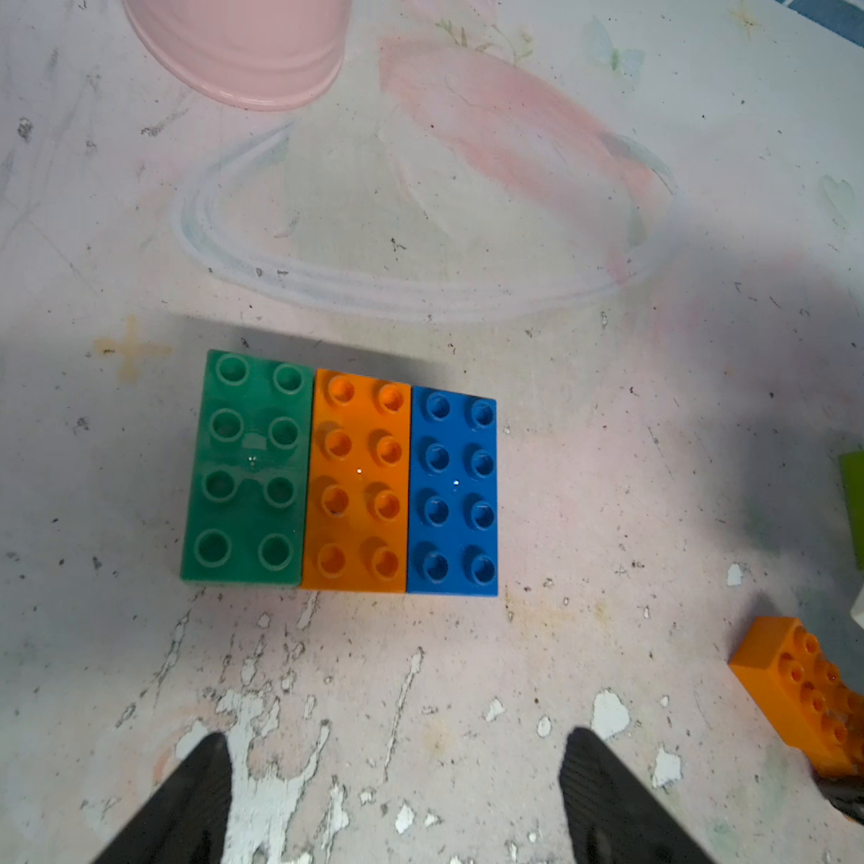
### Identify whether the end effector should move up or down in the wrist image to point at the green brick at (248, 499). Reply in plain English.
To aim directly at the green brick at (248, 499), the end effector must shift, in its own camera frame, up.

### Where's the blue brick at (453, 514) relative to the claw, left or right? Reply in plain English.
To grasp the blue brick at (453, 514), the jaws have to slide right.

### Are you pointing at the orange brick at (358, 469) closely enough that the miss is under 4.3 cm? Return a boolean.
true

### Find the gripper displacement, left-right and up-down in the camera view, that aligns it with the pink cup at (252, 52). (Unit: cm) Reply in plain English.
To point right at the pink cup at (252, 52), I need to shift 6 cm left and 14 cm up.

